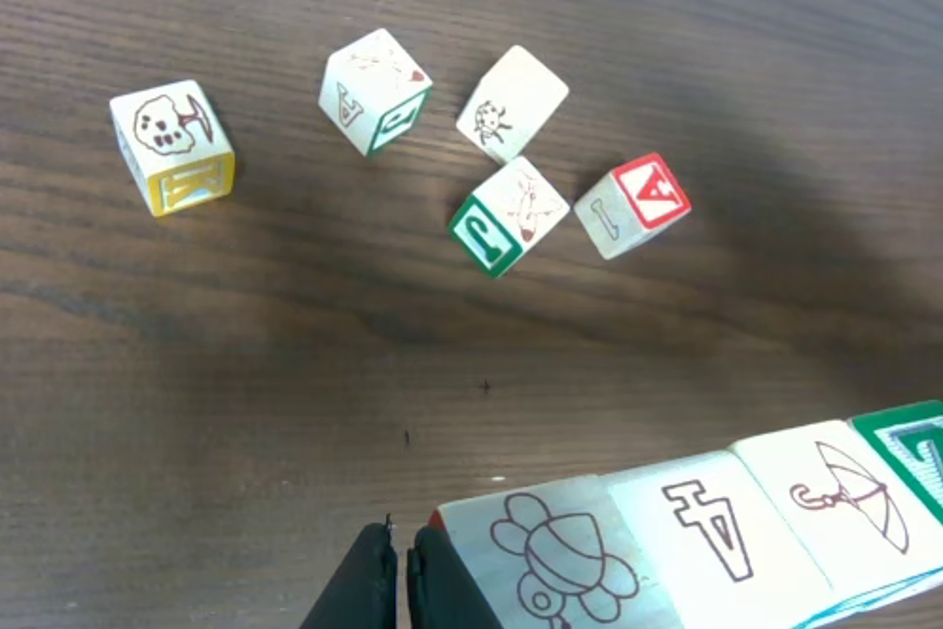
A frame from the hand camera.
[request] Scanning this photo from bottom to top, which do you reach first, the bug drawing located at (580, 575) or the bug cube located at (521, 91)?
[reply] the bug drawing
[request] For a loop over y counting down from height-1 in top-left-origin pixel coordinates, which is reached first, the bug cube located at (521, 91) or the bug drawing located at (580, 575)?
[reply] the bug drawing
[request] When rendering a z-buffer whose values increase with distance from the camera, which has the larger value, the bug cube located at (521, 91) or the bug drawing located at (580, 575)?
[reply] the bug cube
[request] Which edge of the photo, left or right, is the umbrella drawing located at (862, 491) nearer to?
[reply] right
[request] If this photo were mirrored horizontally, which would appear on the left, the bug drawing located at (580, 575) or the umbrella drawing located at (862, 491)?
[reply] the umbrella drawing
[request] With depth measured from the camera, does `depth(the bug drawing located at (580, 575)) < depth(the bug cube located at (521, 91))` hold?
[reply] yes
